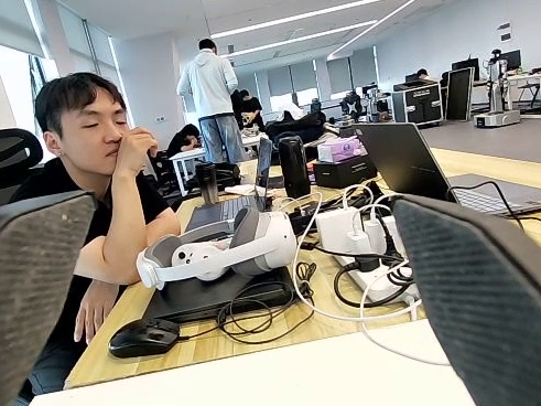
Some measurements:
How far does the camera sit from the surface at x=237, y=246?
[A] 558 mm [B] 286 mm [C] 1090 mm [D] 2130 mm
A
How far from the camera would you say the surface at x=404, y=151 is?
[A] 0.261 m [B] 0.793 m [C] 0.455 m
B
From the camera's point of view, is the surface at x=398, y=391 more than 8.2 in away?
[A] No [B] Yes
B
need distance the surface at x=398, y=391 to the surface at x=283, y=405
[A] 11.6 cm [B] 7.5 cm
A
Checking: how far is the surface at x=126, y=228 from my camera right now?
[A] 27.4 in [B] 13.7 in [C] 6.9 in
A
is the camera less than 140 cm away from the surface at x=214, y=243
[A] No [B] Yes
B
